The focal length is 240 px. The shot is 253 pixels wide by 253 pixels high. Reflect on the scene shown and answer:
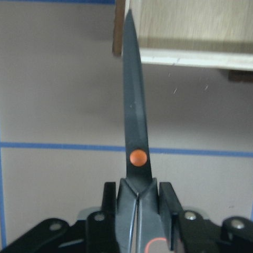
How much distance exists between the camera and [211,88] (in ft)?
1.37

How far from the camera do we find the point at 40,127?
0.42 m

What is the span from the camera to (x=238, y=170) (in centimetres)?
44.0

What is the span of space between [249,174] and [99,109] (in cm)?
29.1

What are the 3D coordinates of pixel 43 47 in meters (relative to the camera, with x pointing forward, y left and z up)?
(0.404, 0.138, 0.132)

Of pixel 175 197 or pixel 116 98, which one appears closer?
pixel 175 197

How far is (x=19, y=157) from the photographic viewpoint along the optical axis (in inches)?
17.03

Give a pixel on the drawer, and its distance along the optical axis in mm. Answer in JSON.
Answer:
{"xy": [201, 55], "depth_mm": 287}

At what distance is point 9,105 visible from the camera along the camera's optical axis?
0.42m

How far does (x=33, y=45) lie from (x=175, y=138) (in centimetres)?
28.8

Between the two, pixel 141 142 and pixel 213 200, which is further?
pixel 213 200

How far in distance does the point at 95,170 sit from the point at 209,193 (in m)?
0.21

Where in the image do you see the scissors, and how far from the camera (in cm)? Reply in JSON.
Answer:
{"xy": [135, 127], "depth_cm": 14.5}

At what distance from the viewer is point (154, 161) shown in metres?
0.44

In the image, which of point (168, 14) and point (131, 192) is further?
point (168, 14)

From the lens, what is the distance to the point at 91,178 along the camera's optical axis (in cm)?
43.9

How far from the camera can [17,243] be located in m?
0.09

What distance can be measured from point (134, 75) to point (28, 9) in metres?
0.34

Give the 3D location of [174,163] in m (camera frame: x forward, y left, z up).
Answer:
(0.437, -0.085, -0.065)
